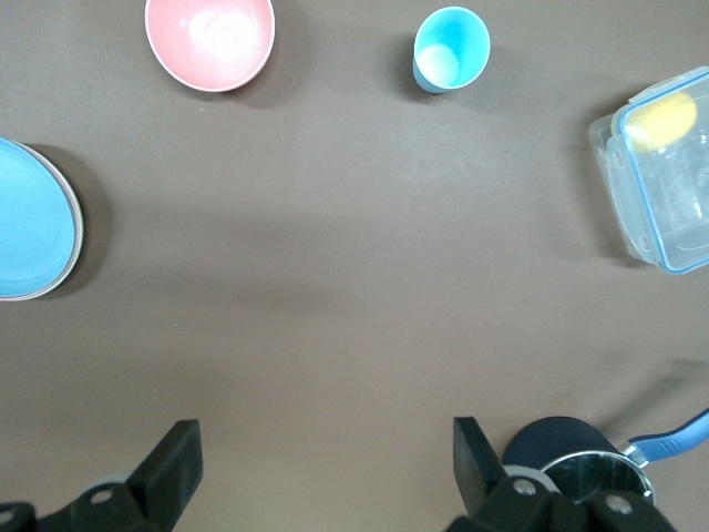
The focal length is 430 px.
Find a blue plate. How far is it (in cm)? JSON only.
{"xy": [28, 222], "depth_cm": 52.5}
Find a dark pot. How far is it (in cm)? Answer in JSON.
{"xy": [571, 454], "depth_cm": 52.1}
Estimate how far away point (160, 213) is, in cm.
54.1
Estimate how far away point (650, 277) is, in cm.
56.1
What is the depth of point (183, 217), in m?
0.543
